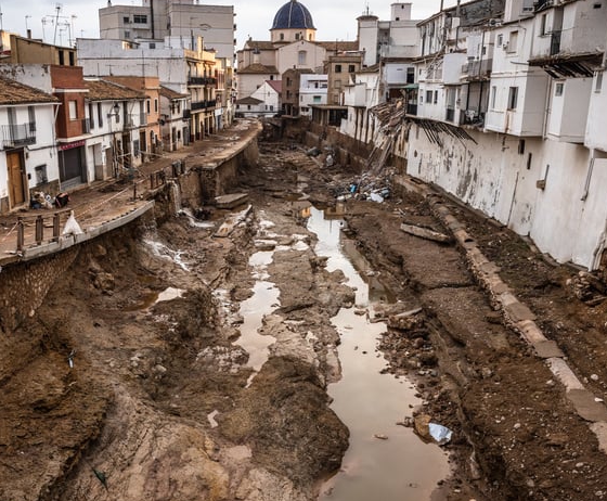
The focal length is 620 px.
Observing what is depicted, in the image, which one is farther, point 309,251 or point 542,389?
point 309,251

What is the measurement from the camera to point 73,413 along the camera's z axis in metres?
13.7

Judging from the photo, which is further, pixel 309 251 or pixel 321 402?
pixel 309 251

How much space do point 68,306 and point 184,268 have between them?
27.2 ft

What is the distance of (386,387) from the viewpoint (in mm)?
19295

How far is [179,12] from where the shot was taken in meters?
80.6

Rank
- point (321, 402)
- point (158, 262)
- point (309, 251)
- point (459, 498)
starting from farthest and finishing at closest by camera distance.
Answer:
point (309, 251), point (158, 262), point (321, 402), point (459, 498)

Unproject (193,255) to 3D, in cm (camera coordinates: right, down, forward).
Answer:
(-513, 24, 2896)

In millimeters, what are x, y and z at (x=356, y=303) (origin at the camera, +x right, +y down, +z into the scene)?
(2233, 2245, 26475)

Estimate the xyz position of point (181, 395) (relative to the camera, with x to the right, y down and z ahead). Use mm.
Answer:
(-3334, 3955, 16783)

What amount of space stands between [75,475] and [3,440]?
1585 mm

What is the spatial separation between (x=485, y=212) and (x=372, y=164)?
23160 mm

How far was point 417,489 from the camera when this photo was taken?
14541mm

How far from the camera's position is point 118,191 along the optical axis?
30.8 m

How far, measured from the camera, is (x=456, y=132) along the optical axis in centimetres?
3694

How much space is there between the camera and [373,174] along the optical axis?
5330 centimetres

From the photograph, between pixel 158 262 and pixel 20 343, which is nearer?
pixel 20 343

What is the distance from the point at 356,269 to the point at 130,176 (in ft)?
45.6

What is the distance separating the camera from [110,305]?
2062 cm

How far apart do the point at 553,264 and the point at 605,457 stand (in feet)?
38.9

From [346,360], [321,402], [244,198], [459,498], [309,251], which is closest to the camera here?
[459,498]

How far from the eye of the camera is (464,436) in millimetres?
16192

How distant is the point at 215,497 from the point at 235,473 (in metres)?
0.93
